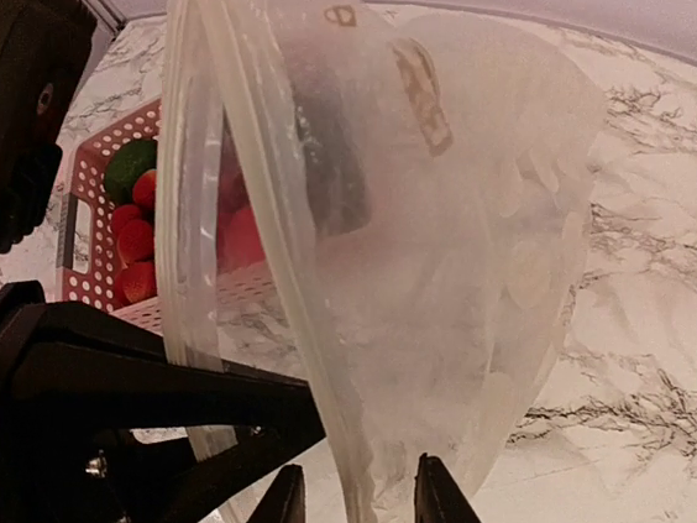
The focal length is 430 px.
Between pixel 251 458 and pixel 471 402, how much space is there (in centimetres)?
19.1

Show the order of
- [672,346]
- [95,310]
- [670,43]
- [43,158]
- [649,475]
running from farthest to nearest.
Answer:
[670,43]
[672,346]
[649,475]
[95,310]
[43,158]

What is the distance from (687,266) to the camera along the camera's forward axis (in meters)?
0.273

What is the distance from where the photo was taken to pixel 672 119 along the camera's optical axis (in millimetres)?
314

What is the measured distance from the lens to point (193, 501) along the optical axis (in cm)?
9.5

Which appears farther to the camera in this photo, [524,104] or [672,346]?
[524,104]

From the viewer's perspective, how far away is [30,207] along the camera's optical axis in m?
0.074

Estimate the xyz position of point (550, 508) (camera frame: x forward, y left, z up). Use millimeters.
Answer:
(247, -145, -177)

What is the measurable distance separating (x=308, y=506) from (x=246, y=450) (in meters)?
0.228

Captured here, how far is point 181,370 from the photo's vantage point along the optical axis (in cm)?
9.2

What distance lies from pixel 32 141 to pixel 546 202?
12.71 inches

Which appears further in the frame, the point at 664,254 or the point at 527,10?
the point at 527,10

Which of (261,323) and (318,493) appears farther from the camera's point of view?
(261,323)

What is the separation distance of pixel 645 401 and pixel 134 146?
1.638 feet

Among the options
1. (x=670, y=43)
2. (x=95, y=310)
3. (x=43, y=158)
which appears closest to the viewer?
(x=43, y=158)

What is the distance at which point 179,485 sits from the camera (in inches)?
3.88

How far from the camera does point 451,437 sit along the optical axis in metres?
0.254

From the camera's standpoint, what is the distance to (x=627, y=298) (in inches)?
11.08

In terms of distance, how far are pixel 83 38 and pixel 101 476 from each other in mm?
97

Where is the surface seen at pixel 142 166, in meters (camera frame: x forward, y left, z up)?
(0.369, 0.197, 0.091)

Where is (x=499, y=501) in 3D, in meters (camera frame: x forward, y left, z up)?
(0.259, -0.108, -0.171)

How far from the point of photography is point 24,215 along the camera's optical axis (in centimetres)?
7.3

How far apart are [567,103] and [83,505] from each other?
1.410 ft
